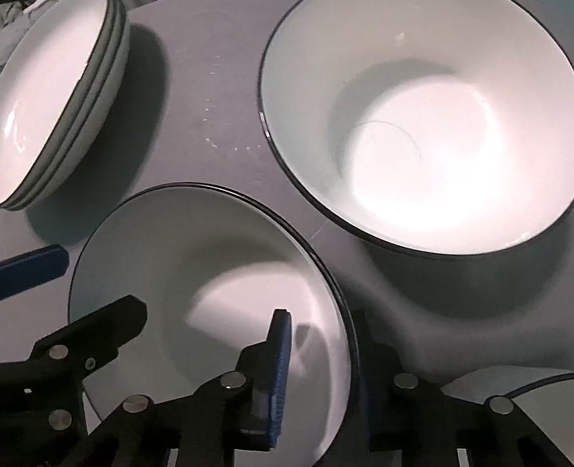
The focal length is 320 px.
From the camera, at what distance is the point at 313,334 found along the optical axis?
14.0 centimetres

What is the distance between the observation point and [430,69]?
12.9 cm

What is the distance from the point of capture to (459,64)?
4.74 inches

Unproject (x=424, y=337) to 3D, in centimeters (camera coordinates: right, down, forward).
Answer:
(6.4, 4.9, 13.5)

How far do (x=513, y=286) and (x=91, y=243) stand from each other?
0.651 ft

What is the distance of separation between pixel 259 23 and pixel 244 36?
13 millimetres

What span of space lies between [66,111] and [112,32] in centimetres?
6.1

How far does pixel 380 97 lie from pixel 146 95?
150 millimetres

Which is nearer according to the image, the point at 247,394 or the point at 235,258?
the point at 247,394

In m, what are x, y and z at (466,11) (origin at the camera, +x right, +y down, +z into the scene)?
(0.072, -0.094, 0.093)

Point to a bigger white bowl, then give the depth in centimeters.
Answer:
[426, 113], 13.5 centimeters

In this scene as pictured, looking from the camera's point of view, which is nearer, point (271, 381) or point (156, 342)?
point (271, 381)

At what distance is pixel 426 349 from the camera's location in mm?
134

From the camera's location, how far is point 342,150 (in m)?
0.14

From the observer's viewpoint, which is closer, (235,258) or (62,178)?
(235,258)

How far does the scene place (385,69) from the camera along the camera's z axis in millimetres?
138

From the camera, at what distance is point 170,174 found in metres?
0.17

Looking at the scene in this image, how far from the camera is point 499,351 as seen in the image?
0.12m
